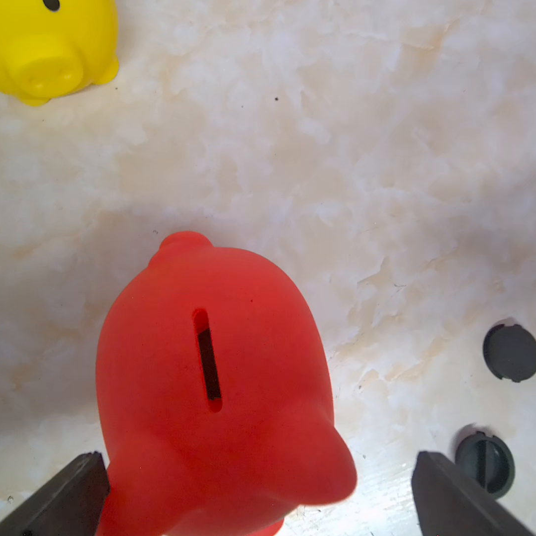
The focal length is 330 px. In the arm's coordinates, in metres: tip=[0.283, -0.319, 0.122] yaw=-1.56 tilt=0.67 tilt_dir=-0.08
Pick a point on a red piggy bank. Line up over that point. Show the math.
Red piggy bank: pixel (214, 392)
Where the gripper would land: (255, 472)
Offset right in the picture ≈ -0.013 m
Offset up in the picture ≈ 0.021 m
Picture right, in the arm's axes = (cos(yaw), sin(yaw)) = (cos(-1.56), sin(-1.56)) = (0.011, -1.000)
Picture up, in the arm's axes = (-sin(yaw), cos(yaw)) = (1.000, 0.011)
Move = offset right × picture right + offset up × picture up = -0.013 × (0.011, -1.000) + 0.021 × (1.000, 0.011) = (0.021, 0.013) m
Target = tip + move = (0.283, -0.319) + (0.021, 0.013) = (0.304, -0.306) m
Distance to move = √(0.021² + 0.013²) = 0.025 m
Lined up to begin with (within 0.02 m)? 0.025 ≥ 0.02, so no
